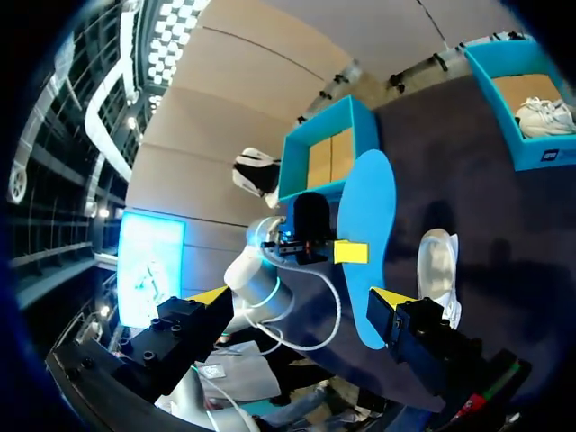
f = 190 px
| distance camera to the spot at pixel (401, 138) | 0.482 m |
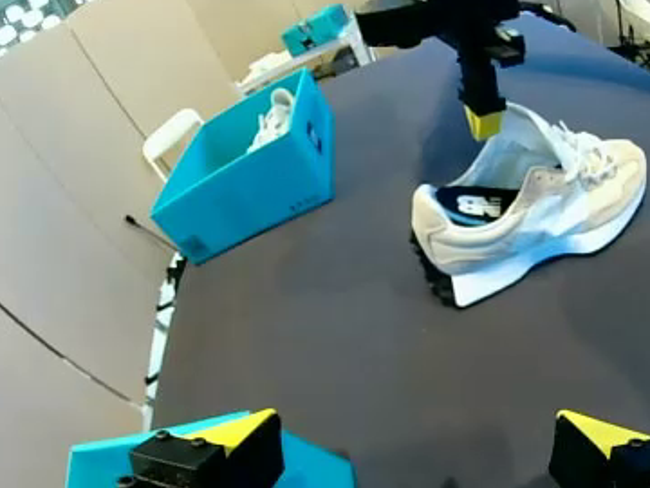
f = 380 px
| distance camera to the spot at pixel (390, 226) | 0.506 m |
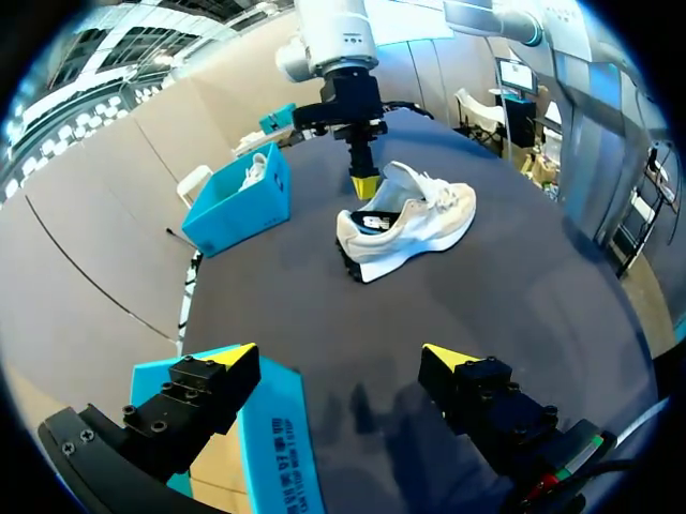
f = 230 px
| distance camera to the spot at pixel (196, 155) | 2.030 m |
